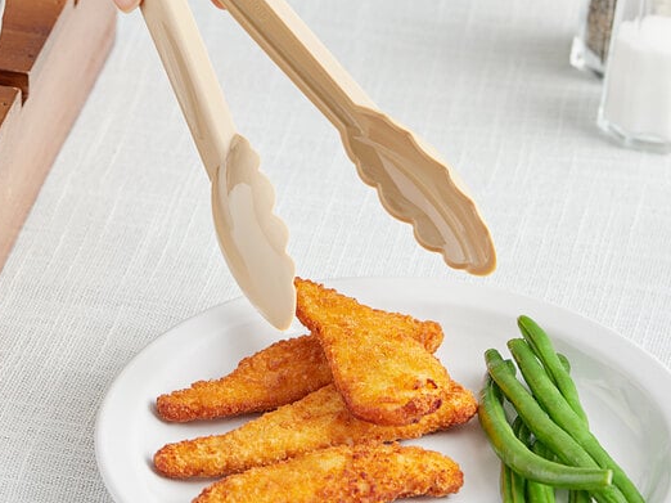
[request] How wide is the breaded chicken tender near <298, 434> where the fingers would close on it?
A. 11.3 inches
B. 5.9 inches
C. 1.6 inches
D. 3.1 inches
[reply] C.
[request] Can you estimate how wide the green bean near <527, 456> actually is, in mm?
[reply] 11 millimeters.
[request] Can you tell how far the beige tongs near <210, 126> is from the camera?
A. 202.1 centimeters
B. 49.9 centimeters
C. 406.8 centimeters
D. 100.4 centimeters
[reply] D.
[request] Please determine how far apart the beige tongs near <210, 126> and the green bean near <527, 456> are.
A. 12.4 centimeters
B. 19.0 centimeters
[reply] B.
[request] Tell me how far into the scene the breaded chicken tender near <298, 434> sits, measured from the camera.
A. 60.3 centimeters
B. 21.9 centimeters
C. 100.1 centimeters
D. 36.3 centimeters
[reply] C.
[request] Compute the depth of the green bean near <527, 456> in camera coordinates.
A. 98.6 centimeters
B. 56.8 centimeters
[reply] A.
